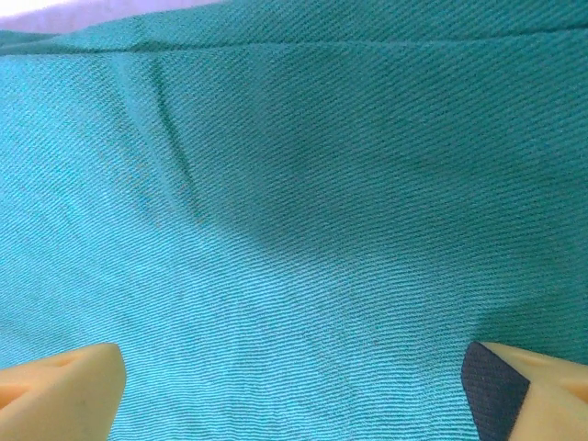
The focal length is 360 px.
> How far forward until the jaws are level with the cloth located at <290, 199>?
Looking down the gripper's axis, the fingertips are behind the cloth located at <290, 199> by 4.0 cm.
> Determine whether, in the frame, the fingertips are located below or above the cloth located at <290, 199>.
In the frame, the fingertips are below the cloth located at <290, 199>.
